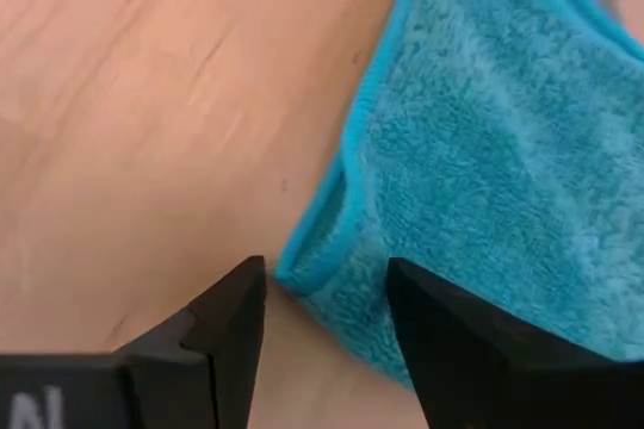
How far laterally do the gripper fingers have to travel to be aligned with the teal towel at (495,178)?
A. 58 millimeters left
B. 58 millimeters right
Answer: B.
How far is it, along the gripper's heading, from the fingertips to the teal towel at (495,178), in mm? Roughly is fine.
Answer: 25 millimeters.
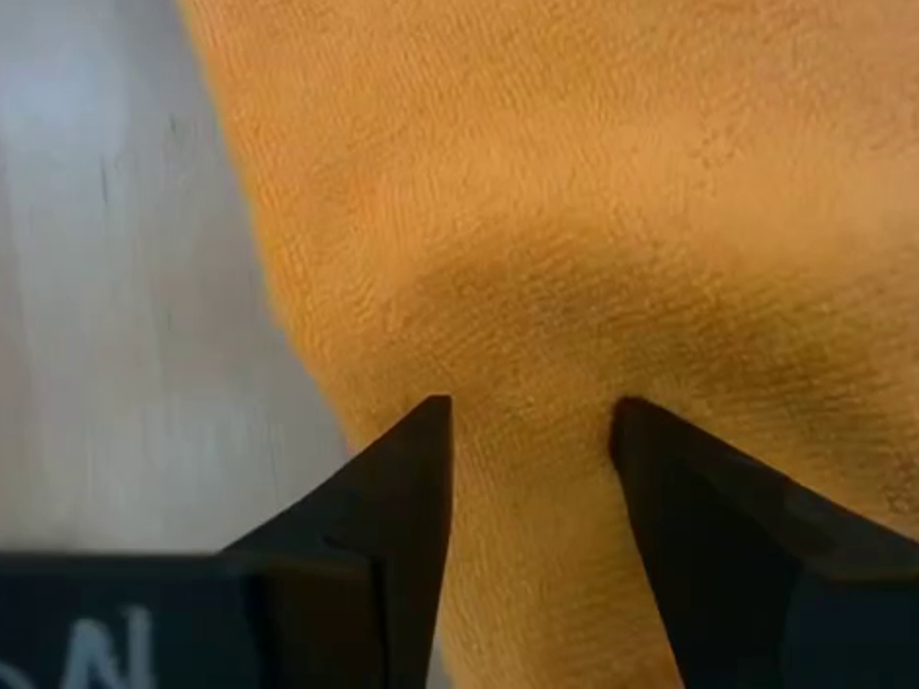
How far laterally do the gripper fingers have to travel to be aligned with the orange cloth at (717,200)?
A. 28 millimeters left
B. 28 millimeters right
Answer: B.
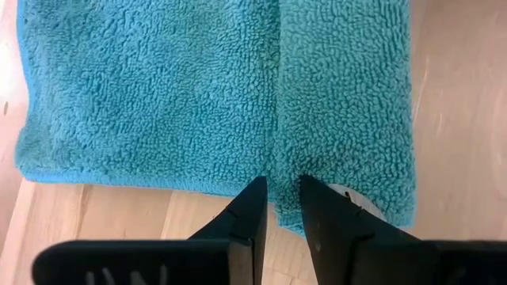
How far laterally do the gripper fingers have to travel to be aligned with the teal towel at (200,94)?
A. 36 millimeters right
B. 36 millimeters left
Answer: B.
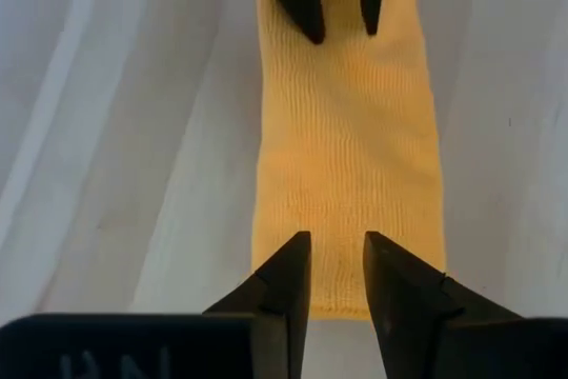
How far laterally do the gripper fingers have to travel to be aligned with the cloth at (348,177), in mm? Roughly is fine.
Answer: 8 millimeters right.
